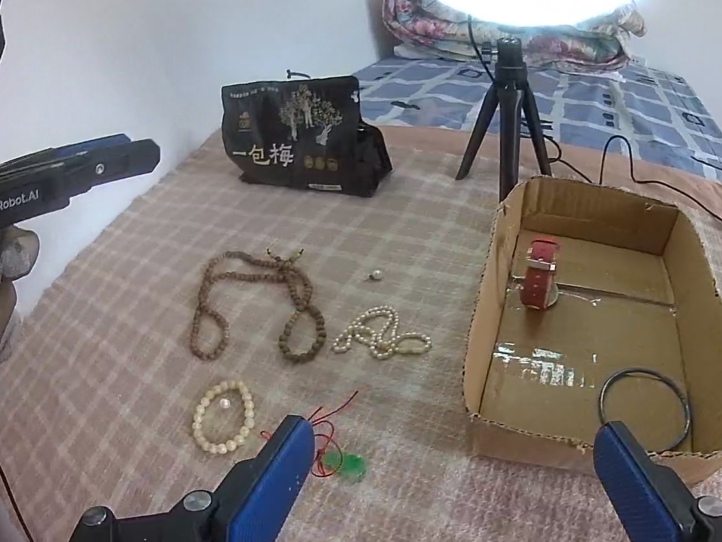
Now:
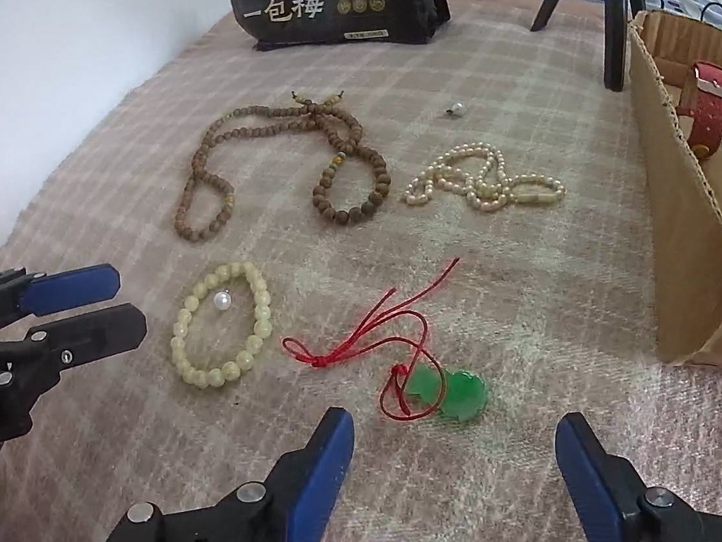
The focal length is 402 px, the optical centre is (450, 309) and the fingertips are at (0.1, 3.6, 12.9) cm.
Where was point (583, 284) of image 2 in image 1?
[429, 407]
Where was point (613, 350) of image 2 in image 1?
[440, 447]
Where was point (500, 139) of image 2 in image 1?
[400, 301]
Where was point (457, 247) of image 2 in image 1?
[360, 383]
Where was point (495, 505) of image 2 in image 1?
[364, 524]
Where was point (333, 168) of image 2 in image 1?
[292, 322]
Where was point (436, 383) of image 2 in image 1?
[339, 459]
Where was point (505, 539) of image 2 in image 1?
out of view
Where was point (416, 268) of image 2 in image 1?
[335, 394]
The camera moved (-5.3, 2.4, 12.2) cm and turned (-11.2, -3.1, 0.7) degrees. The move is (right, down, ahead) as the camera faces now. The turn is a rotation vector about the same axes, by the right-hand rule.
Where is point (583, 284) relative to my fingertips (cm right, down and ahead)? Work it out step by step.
Same point in image 1: (429, 407)
Lens distortion: small
Corrected for the turn = (429, 407) rotated by (11.2, 3.1, -0.7) degrees = (452, 327)
Parallax in x = 452 - 583 = -131 px
Pixels from centre = 452 - 450 = 2 px
Depth = (focal length * move right - pixels from centre * move ahead) / parallax = (402 * (-5.3) - 2 * 12.2) / (-131) = (-2130.6 - 24.4) / (-131) = -2155 / (-131) = 16.5 cm
Right of the camera ~ 5.7 cm
Down from the camera ~ -1.1 cm
Offset = (right, down, depth) - fingertips = (5.7, -1.1, 16.5) - (0.1, 3.6, 12.9) = (5.6, -4.7, 3.6) cm
Between the fingers? no
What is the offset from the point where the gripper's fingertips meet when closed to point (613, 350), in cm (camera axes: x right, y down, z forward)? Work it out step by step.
Same point in image 1: (440, 447)
Lens distortion: too large to triangulate
Estimated depth ~ 14.1 cm
Right of the camera ~ 6.1 cm
Down from the camera ~ 1.5 cm
Offset = (right, down, depth) - fingertips = (6.1, 1.5, 14.1) - (0.1, 3.6, 12.9) = (6.0, -2.1, 1.2) cm
Between the fingers? no
